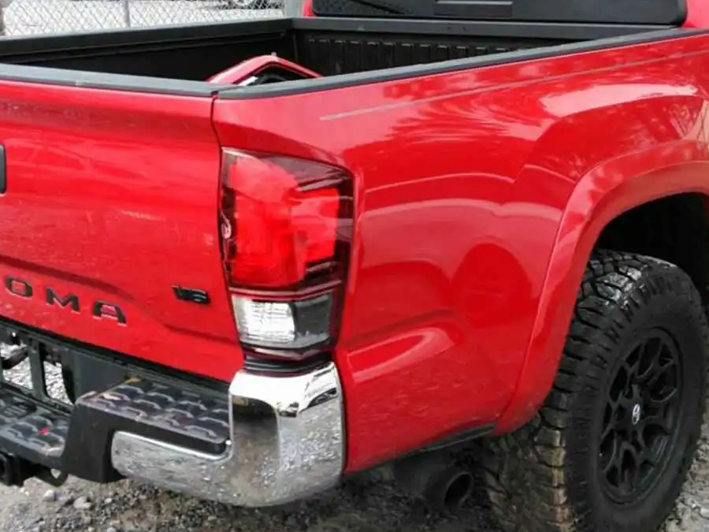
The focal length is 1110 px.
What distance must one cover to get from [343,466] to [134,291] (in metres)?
0.58

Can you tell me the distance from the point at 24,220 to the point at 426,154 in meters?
0.94

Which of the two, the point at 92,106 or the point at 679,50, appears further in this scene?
the point at 679,50

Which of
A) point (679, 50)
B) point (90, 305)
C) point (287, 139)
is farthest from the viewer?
point (679, 50)

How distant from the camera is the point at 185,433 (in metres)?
2.27

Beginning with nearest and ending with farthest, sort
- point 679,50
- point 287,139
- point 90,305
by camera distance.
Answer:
point 287,139
point 90,305
point 679,50

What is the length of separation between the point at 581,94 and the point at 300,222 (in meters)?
0.92

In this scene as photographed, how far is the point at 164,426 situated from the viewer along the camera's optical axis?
2.30 metres

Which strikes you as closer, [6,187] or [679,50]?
[6,187]

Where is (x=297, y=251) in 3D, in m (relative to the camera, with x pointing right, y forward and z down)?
(-0.11, 2.12, -0.03)

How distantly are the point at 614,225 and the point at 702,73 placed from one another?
508 mm

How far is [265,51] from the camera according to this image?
440 centimetres

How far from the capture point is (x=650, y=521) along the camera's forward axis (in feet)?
10.1

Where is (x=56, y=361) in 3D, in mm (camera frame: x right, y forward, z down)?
(-722, 2738, 231)

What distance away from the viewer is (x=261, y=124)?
209cm

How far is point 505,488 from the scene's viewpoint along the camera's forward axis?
2.82 m

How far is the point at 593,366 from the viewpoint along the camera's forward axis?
108 inches

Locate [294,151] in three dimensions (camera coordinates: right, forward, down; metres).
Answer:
(-0.11, 2.12, -0.22)

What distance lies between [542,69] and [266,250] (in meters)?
0.88

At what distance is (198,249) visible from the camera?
2.20 metres

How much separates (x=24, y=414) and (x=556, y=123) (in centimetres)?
146

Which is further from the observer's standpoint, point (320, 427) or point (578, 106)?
point (578, 106)

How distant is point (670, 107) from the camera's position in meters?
2.95
